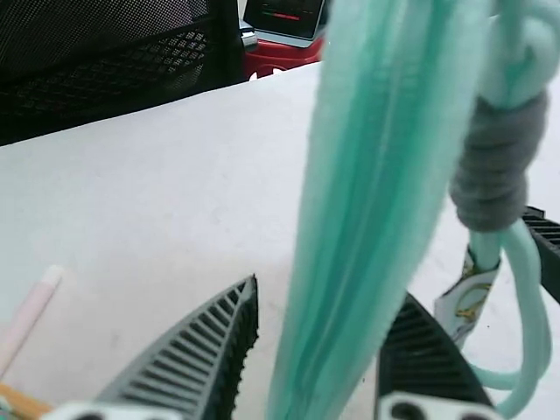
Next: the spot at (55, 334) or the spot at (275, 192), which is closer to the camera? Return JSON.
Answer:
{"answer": "spot at (55, 334)"}
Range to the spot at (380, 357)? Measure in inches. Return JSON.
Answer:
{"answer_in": 3.7}
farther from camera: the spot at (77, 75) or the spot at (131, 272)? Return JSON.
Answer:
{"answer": "spot at (77, 75)"}
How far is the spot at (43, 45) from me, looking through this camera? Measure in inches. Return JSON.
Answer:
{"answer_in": 23.4}
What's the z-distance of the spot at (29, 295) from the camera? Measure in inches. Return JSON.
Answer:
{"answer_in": 10.1}
